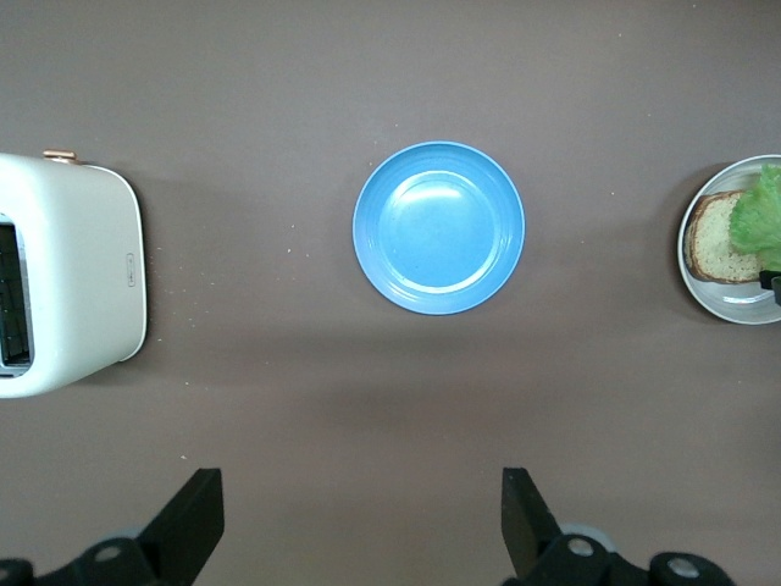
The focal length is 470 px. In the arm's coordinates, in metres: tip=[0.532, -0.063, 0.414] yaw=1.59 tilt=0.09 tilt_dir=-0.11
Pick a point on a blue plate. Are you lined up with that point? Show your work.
Blue plate: pixel (437, 220)
Spot straight below the gripper: (389, 289)
Gap right in the image: about 0.059 m
Gap up in the image: about 0.081 m
Image right, in the arm's axes = (cos(yaw), sin(yaw)) = (cos(1.59), sin(1.59)) = (-0.019, 1.000)
Image up, in the arm's axes = (-sin(yaw), cos(yaw)) = (-1.000, -0.019)
Move = gap right * image right + gap up * image up = 0.059 * (-0.019, 1.000) + 0.081 * (-1.000, -0.019) = (-0.082, 0.057) m
Goal = tip + move = (0.532, -0.063) + (-0.082, 0.057) = (0.450, -0.006) m
Distance to move = sqrt((-0.082)^2 + 0.057^2) = 0.100 m
Lined up (within 0.02 m)? 0.100 >= 0.02, so no
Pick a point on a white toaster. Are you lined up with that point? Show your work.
White toaster: pixel (71, 247)
Spot straight below the gripper: (389, 289)
Gap right in the image: about -0.293 m
Gap up in the image: about 0.066 m
Image right, in the arm's axes = (cos(yaw), sin(yaw)) = (cos(1.59), sin(1.59)) = (-0.019, 1.000)
Image up, in the arm's axes = (-sin(yaw), cos(yaw)) = (-1.000, -0.019)
Move = gap right * image right + gap up * image up = -0.293 * (-0.019, 1.000) + 0.066 * (-1.000, -0.019) = (-0.060, -0.294) m
Goal = tip + move = (0.532, -0.063) + (-0.060, -0.294) = (0.472, -0.357) m
Distance to move = sqrt((-0.060)^2 + (-0.294)^2) = 0.300 m
Lined up (within 0.02 m)? 0.300 >= 0.02, so no
